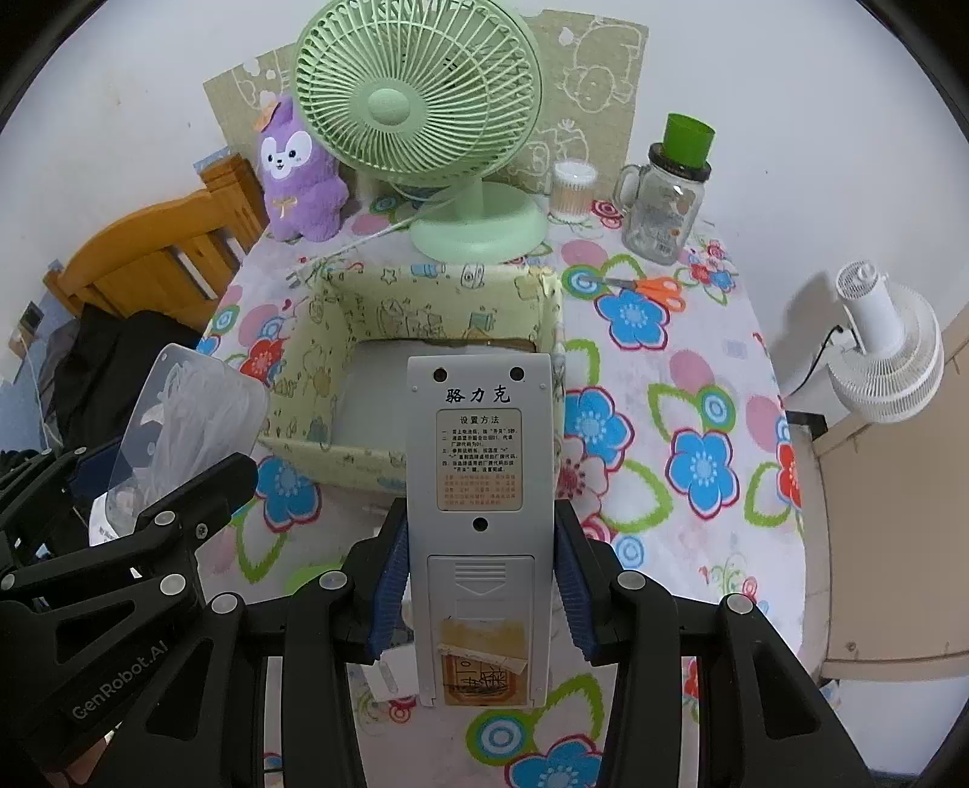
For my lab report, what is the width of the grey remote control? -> 42 millimetres
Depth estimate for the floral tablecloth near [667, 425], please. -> 304 millimetres
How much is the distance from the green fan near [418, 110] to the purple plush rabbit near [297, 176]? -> 255 millimetres
